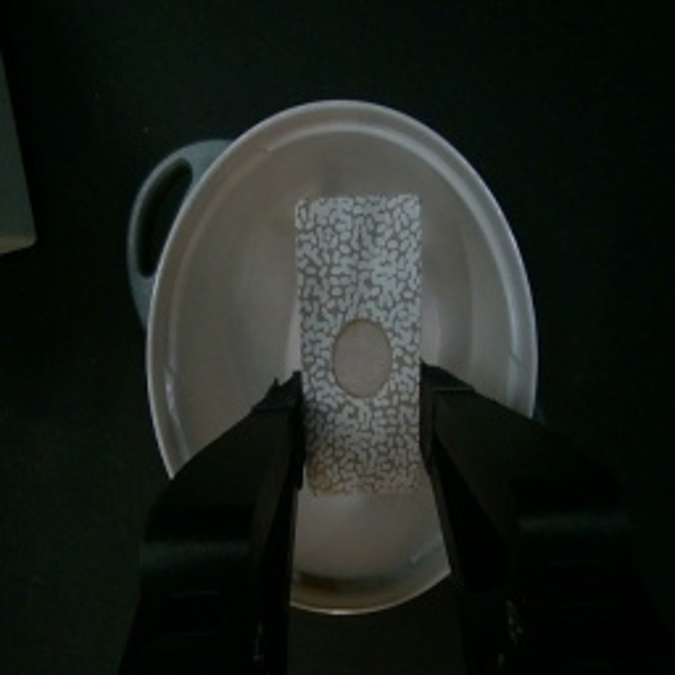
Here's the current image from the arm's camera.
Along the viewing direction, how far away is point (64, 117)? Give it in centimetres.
~16 cm

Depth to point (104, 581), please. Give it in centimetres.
~18 cm

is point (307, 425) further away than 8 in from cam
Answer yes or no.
no

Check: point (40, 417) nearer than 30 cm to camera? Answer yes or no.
yes

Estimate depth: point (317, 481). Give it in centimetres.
~13 cm

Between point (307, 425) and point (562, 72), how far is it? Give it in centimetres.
~13 cm

